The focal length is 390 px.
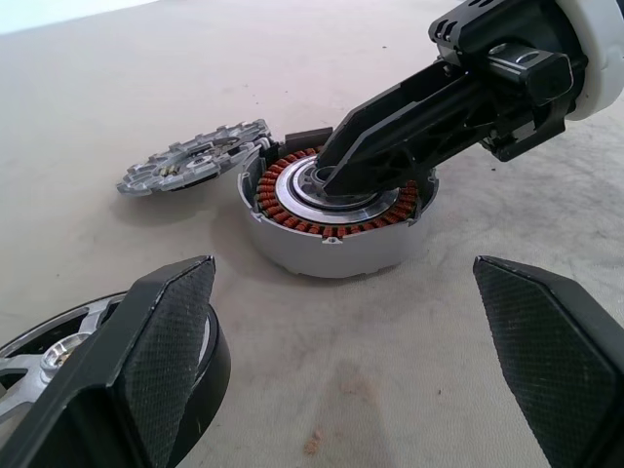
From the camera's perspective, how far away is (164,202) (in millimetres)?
217

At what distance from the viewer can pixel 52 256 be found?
192 millimetres

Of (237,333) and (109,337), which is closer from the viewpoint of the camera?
(109,337)

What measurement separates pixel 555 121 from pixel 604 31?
0.105 ft

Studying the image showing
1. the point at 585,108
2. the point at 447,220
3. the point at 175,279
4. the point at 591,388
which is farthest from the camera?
the point at 447,220

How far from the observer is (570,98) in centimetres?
14.0

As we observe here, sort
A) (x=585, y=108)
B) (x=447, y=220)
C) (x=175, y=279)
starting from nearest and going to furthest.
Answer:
(x=175, y=279), (x=585, y=108), (x=447, y=220)

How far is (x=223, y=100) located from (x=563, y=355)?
11.58 inches

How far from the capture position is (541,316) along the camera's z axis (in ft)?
0.241

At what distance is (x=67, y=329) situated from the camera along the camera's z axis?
5.46 inches

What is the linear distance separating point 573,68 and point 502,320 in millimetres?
101

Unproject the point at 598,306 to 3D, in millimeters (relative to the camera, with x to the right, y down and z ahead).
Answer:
(52, 13, 68)

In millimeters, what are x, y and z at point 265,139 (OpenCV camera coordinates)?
(-23, -52, 206)

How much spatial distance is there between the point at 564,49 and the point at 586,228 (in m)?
0.094

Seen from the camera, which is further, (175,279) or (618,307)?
(618,307)

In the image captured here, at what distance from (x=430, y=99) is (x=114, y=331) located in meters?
0.131

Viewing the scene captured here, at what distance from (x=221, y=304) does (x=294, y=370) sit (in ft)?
0.146

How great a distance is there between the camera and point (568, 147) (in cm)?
23.7

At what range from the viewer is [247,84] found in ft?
1.073

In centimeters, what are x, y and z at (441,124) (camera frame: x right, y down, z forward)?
(5.0, -4.2, 14.4)

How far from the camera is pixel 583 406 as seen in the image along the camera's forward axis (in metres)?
0.062

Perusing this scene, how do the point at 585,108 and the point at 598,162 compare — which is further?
the point at 598,162

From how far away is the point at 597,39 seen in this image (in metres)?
0.126
